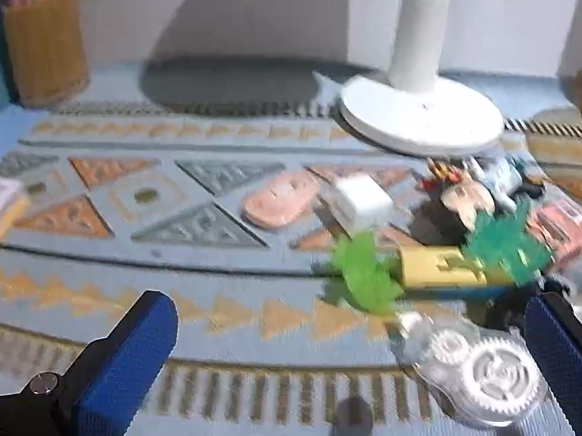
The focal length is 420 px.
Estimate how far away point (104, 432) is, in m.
0.06
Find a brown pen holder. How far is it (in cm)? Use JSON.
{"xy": [49, 66], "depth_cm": 35.0}
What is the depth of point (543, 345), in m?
0.10
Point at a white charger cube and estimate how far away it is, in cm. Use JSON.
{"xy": [357, 201], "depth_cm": 24.1}
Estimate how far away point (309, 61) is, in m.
0.47
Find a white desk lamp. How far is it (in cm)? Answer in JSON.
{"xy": [406, 109], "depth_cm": 37.3}
